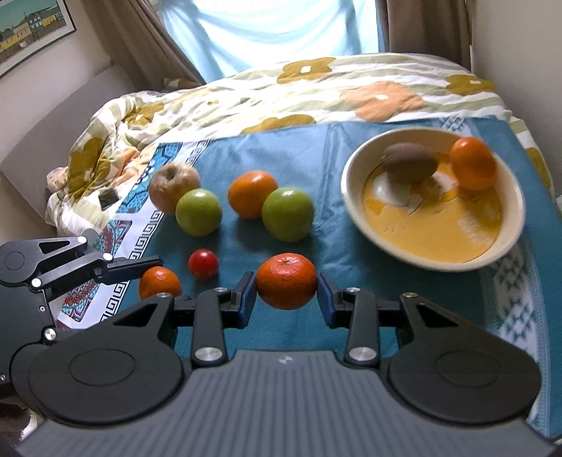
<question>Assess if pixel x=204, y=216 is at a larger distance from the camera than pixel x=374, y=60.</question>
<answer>No.</answer>
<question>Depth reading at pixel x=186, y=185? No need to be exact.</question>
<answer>Estimated at 315 mm.</answer>
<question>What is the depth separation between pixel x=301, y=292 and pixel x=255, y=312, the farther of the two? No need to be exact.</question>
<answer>About 95 mm further away.</answer>
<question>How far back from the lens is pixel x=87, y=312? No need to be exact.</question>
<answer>Roughly 270 mm from the viewpoint.</answer>
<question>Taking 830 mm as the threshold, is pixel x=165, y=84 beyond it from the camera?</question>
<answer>Yes.</answer>
